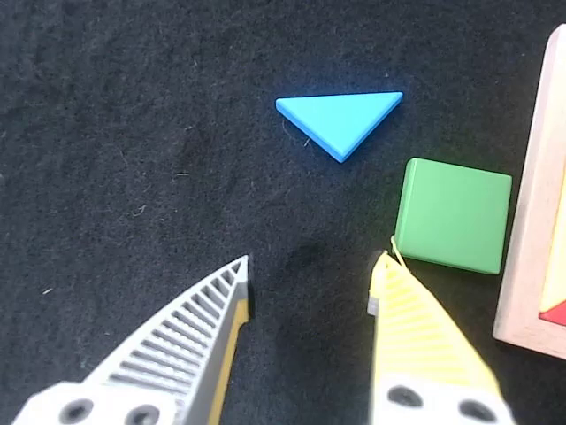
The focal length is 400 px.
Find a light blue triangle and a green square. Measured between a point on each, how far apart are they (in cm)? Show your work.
Light blue triangle: at (340, 119), depth ≈ 15.1 cm
Green square: at (451, 213), depth ≈ 13.9 cm
Gap across the image ≈ 5.0 cm
Depth gap = 15.1 - 13.9 = 1.2 cm
Straight-line distance = sqrt(gap across the image^2 + depth gap^2) = sqrt(5.0^2 + 1.2^2) = 5.1 cm
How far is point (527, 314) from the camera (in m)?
0.14
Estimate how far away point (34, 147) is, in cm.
16.6
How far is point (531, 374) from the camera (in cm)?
14.0
